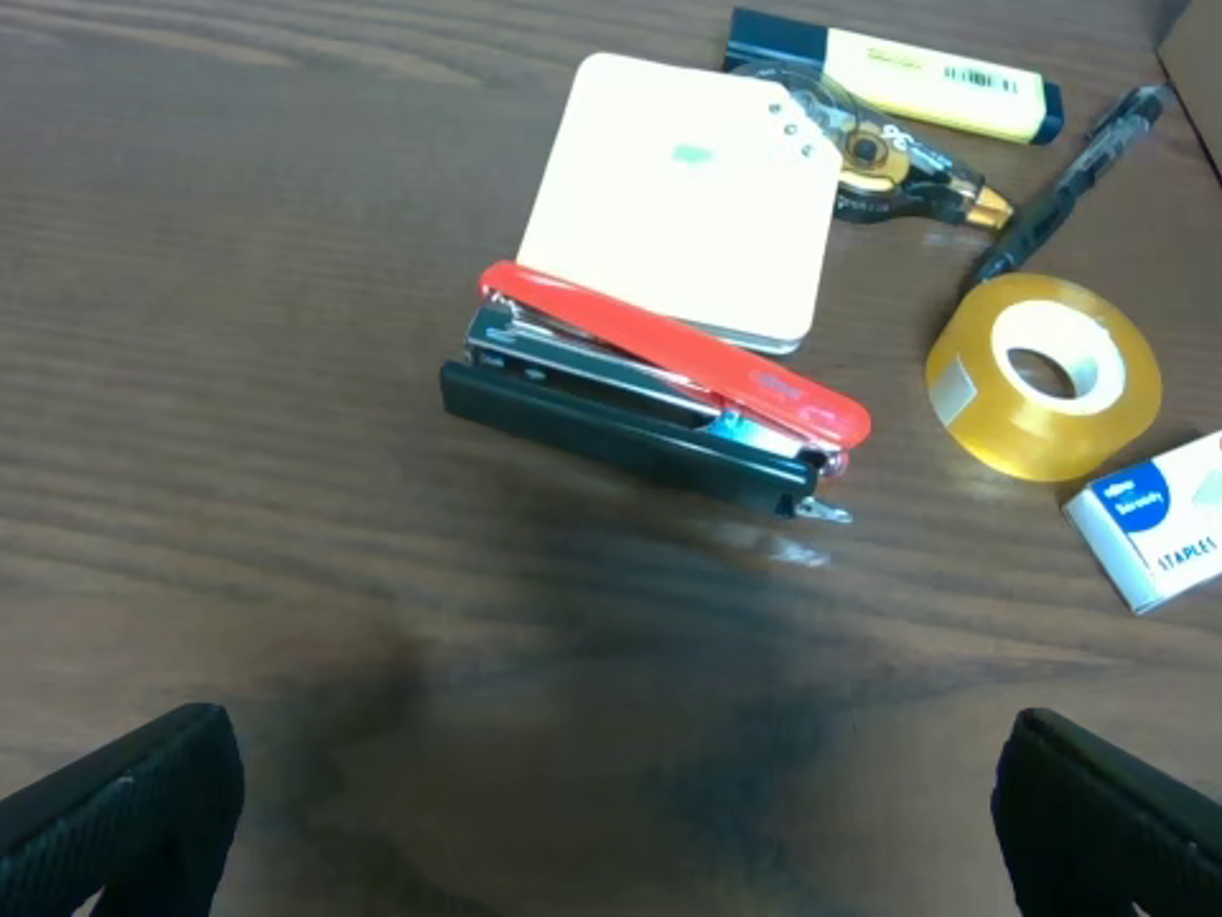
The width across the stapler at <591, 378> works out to 3.7 cm.
